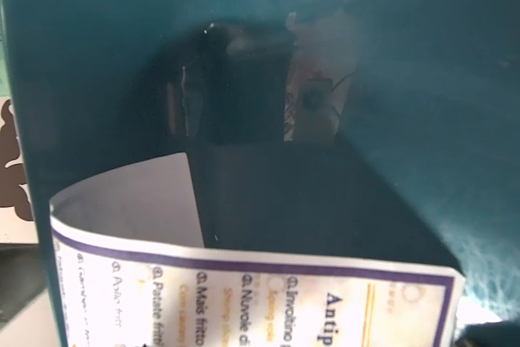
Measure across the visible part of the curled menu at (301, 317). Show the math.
Physical size ≈ 11.2 cm
Opposite edges: (63, 316), (453, 318)
Apparent size = √((453 - 63)² + (318 - 316)²) = 390 px
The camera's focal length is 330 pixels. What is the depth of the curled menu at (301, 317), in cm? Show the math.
Depth = focal length × physical size / apparent size = 330 × 11.2 / 390 = 9.5 cm
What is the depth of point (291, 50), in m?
0.115
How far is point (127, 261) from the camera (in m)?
0.089
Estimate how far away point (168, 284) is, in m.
0.088
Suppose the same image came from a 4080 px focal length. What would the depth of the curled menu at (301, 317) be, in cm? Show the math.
Depth = focal length × physical size / apparent size = 4080 × 11.2 / 390 = 117.2 cm
